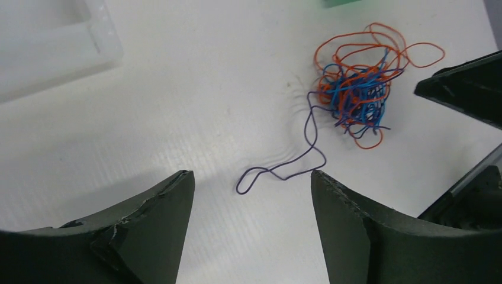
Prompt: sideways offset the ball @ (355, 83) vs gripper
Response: I'd say 0.112 m to the right.

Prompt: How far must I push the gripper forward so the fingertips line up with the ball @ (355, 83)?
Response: 0.152 m forward.

